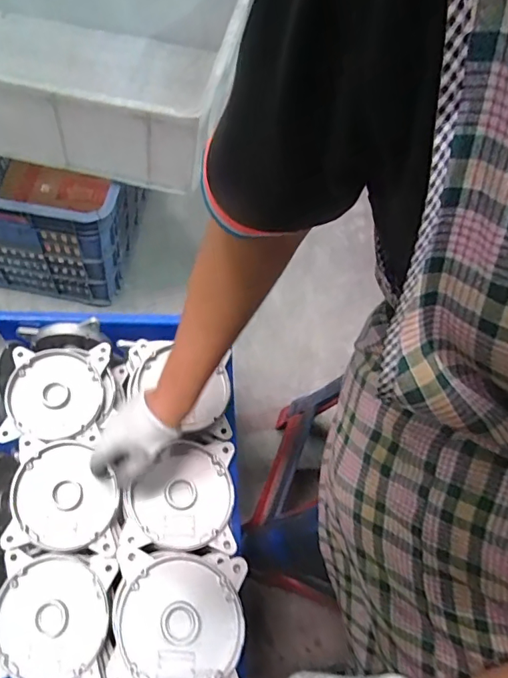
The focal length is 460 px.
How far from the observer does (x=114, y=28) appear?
3.509ft

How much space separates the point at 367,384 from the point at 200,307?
169 mm

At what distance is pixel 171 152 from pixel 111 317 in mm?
296

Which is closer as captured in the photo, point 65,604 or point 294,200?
point 294,200

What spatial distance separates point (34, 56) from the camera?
1056 millimetres

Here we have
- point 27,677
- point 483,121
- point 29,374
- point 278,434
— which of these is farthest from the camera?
point 278,434

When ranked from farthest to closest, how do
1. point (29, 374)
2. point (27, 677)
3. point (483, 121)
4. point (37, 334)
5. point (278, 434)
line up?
point (278, 434)
point (37, 334)
point (29, 374)
point (27, 677)
point (483, 121)

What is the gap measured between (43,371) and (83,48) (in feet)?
2.769

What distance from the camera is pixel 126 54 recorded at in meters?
1.093

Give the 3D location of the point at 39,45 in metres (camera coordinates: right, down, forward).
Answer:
(-0.526, -0.700, 1.059)

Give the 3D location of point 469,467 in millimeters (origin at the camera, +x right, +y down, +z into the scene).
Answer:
(130, 84, 328)

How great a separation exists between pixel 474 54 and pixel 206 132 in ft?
2.189

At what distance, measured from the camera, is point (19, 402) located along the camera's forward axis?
63.3cm

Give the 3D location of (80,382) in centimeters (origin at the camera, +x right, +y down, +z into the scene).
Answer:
(-27.5, 6.8, 67.3)

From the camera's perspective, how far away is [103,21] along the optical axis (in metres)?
1.047

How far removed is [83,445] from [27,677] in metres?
0.282

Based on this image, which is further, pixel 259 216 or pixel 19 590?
pixel 19 590

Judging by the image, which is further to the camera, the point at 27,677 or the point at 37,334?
the point at 37,334

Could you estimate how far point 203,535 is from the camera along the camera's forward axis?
0.603m

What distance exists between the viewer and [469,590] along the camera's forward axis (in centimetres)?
33.9

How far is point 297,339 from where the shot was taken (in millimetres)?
1232

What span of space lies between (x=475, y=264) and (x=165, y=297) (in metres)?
1.005

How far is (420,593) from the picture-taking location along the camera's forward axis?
0.357 metres
